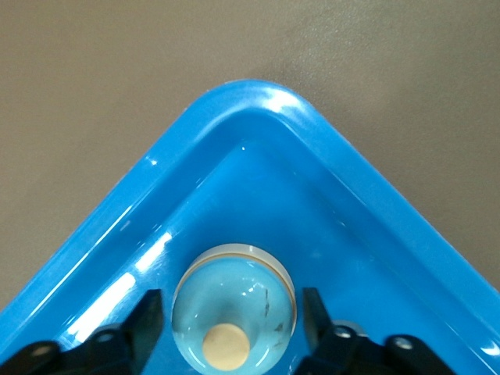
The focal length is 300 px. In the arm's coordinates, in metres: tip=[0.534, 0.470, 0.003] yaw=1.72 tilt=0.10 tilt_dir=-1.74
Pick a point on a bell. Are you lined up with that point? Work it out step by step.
Bell: pixel (235, 308)
Going straight down, the gripper lands at: (231, 298)
Error right in the picture ≈ 0.007 m
Error up in the picture ≈ 0.010 m (as if seen from straight overhead; perspective puts the point's pixel below the landing spot)
Picture right, in the arm's axes = (cos(yaw), sin(yaw)) = (cos(1.72), sin(1.72)) = (-0.149, 0.989)
Picture up, in the arm's axes = (-sin(yaw), cos(yaw)) = (-0.989, -0.149)
Move = error right · picture right + error up · picture up = 0.007 · (-0.149, 0.989) + 0.010 · (-0.989, -0.149) = (-0.011, 0.005) m
New position = tip + move = (0.534, 0.470) + (-0.011, 0.005) = (0.523, 0.475) m
Distance to move = √((-0.011)² + 0.005²) = 0.012 m
Lined up (within 0.02 m)? 0.012 < 0.02, so yes
